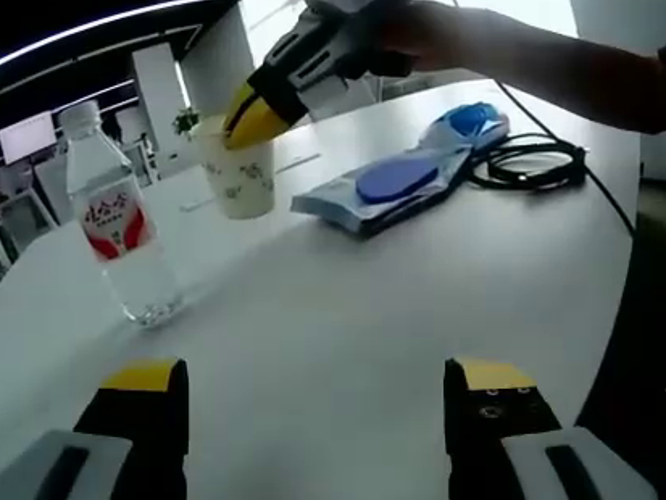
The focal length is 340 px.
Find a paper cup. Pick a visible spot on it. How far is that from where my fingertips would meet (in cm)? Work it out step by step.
Where the fingertips would meet: at (317, 336), depth ≈ 12.4 cm
Paper cup: at (239, 175), depth ≈ 26.9 cm
Forward = object depth - fingertip depth = 26.9 - 12.4 = 14.5 cm
Right of the fingertips ≈ -6.6 cm
Down from the fingertips ≈ -7.4 cm
Total distance = √(forward² + right² + down²) = √(14.5² + (-6.6)² + (-7.4)²) = 17.6 cm
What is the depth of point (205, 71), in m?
5.685
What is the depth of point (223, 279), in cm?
28.4
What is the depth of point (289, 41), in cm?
24.6
